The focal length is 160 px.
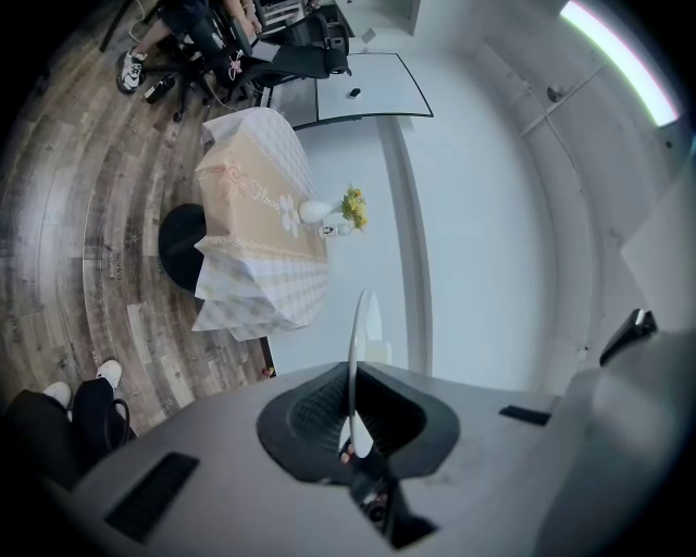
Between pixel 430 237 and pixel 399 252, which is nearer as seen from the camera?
pixel 430 237

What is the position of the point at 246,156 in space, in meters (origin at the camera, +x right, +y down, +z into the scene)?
(-0.270, -0.320, 0.325)

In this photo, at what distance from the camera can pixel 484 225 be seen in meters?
1.005

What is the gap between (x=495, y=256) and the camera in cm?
99.1

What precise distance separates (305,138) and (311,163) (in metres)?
0.347

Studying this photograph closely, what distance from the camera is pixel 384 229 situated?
47.63 inches

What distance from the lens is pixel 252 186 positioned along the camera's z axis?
363mm

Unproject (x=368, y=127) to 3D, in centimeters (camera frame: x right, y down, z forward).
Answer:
(17.2, -143.4, 122.2)

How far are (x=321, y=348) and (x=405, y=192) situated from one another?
4.705 feet

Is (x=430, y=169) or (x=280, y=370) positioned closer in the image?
(x=430, y=169)

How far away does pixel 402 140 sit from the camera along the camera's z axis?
3.593 feet

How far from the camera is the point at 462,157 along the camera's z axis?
102.4 cm

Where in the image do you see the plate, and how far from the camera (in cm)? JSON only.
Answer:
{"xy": [356, 360], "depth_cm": 10.1}

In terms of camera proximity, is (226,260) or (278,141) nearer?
(226,260)

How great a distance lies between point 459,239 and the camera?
1021mm

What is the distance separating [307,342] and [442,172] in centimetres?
171.9

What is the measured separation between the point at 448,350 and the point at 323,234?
1188 millimetres

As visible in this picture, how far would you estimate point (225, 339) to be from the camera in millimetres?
997
